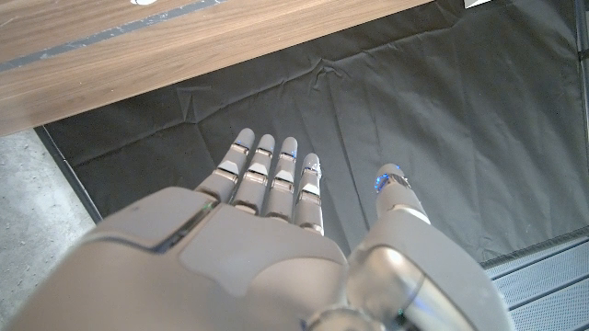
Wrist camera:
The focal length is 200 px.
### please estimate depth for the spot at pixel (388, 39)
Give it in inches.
The spot at pixel (388, 39) sits about 22.9 inches away.

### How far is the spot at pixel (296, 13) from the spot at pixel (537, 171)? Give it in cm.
The distance is about 89.7 centimetres.

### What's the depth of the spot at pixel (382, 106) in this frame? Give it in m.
Roughly 0.613 metres.

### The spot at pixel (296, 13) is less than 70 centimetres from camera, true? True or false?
True

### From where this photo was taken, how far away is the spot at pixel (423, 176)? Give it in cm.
Estimated at 66.4 centimetres.

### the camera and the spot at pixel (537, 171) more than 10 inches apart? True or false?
True

